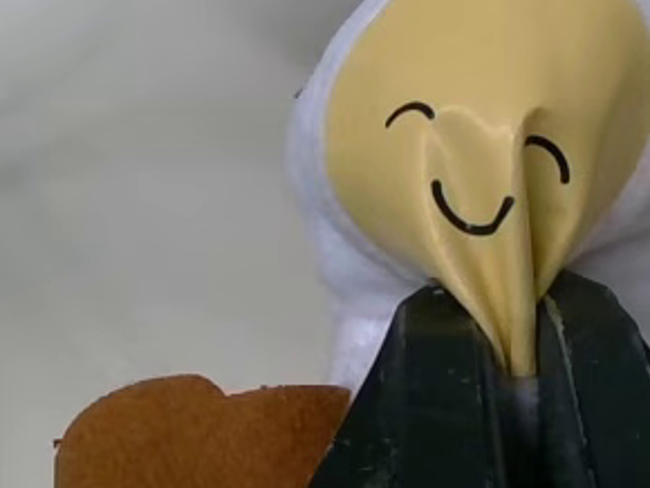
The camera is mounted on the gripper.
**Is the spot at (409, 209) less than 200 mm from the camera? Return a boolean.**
true

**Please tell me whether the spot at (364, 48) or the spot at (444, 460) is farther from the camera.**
The spot at (364, 48) sits farther back.

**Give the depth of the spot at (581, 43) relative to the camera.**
89 mm from the camera.

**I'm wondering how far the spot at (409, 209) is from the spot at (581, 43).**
It's about 25 mm.

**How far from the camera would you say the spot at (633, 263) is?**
About 97 mm.

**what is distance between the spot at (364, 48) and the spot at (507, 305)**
It comes to 38 mm.

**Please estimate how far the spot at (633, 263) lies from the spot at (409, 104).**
Close to 32 mm.

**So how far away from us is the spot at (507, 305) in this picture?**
79 mm.

